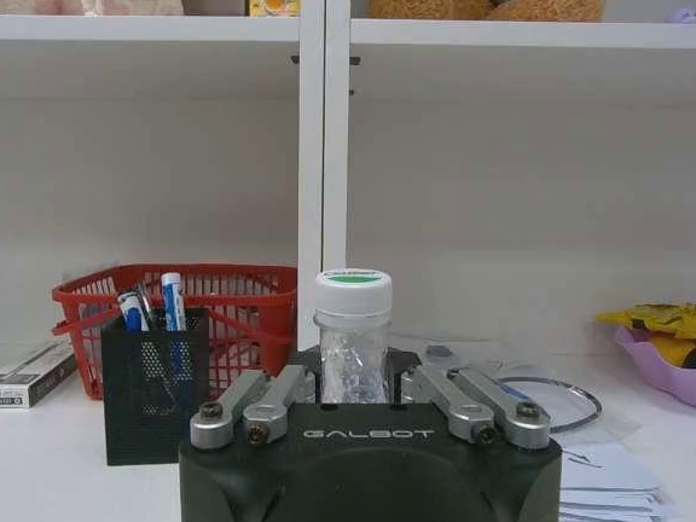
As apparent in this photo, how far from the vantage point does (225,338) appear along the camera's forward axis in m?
0.454

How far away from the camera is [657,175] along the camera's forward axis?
61.3 cm

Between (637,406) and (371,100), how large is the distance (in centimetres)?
45.0

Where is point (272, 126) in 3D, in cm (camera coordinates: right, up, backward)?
(-9.6, 17.1, -59.4)

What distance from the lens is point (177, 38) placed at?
0.349 meters

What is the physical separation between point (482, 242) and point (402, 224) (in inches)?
4.23

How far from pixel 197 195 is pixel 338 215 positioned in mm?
300

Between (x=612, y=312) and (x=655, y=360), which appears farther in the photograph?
(x=612, y=312)

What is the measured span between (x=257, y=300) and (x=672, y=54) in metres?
0.401

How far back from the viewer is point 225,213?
0.609 meters

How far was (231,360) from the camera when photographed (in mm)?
464

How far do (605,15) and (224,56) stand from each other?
0.480 m

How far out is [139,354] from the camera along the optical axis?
1.168 feet

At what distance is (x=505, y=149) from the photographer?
605mm

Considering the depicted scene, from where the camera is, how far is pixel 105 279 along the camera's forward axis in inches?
21.87

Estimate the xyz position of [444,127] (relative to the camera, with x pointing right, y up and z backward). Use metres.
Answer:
(0.121, 0.168, -0.598)

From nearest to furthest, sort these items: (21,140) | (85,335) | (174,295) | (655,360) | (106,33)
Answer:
(106,33) < (174,295) < (85,335) < (655,360) < (21,140)

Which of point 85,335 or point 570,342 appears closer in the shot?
point 85,335

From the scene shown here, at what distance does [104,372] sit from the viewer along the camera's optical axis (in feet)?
1.162

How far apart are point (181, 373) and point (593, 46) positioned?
0.403 metres

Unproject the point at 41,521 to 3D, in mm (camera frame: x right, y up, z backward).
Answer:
(-202, -172, -304)

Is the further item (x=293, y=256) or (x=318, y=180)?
(x=293, y=256)

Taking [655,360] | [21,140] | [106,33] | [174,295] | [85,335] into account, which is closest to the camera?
[106,33]
